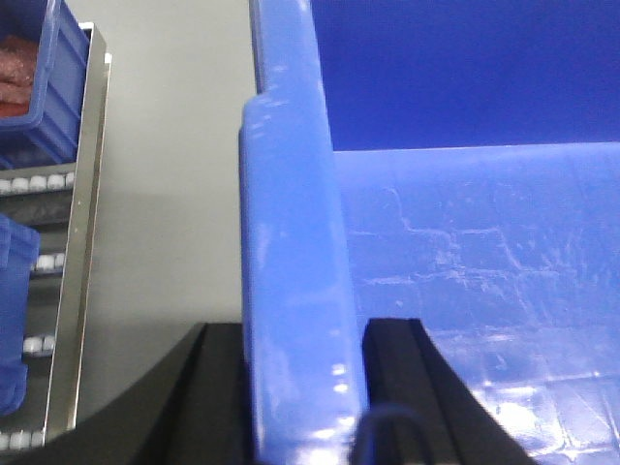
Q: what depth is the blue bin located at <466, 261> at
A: 30.1 cm
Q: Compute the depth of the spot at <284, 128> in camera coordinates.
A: 10.8 cm
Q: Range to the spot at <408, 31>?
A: 23.0 cm
